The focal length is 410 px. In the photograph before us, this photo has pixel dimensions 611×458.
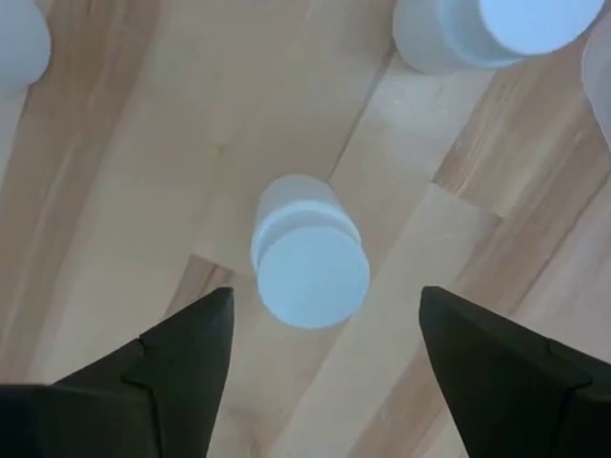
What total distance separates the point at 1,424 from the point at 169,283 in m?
0.17

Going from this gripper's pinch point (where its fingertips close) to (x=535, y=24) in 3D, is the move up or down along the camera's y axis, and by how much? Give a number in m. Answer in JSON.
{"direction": "up", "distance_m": 0.073}

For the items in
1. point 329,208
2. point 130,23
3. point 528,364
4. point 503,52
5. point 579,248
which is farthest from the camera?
point 579,248

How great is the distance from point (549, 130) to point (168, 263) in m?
0.19

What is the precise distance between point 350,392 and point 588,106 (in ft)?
0.61

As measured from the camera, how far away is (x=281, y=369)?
0.23 m

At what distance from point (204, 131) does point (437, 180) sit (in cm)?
10.9

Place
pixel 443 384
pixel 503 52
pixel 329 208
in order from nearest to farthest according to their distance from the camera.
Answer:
pixel 443 384
pixel 503 52
pixel 329 208

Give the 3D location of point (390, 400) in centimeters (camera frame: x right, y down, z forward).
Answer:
(4.8, 9.8, 23.7)

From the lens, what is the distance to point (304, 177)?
0.19m

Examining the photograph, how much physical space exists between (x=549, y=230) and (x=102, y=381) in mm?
215

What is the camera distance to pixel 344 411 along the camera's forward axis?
23.7 centimetres

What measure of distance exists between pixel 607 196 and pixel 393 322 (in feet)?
0.40

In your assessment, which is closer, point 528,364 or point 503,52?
point 528,364

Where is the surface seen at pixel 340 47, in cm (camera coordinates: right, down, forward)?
(1.4, -7.6, 17.5)

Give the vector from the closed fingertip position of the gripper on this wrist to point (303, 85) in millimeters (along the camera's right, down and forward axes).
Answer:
(-7, -81, 69)

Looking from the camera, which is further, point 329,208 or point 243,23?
point 243,23

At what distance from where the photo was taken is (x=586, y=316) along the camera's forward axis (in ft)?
0.75

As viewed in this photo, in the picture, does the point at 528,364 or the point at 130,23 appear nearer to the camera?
the point at 528,364

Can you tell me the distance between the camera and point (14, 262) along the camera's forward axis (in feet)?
0.63

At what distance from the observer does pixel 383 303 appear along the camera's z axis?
0.22 meters

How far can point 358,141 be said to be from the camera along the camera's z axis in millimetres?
188

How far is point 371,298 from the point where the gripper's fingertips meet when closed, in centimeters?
11.0

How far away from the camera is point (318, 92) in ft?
0.59

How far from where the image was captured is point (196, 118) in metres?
0.18

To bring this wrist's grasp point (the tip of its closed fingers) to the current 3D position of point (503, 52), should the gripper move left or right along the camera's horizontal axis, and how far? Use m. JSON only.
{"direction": "right", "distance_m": 0.049}

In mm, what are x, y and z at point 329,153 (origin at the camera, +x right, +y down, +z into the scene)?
(10, -34, 188)
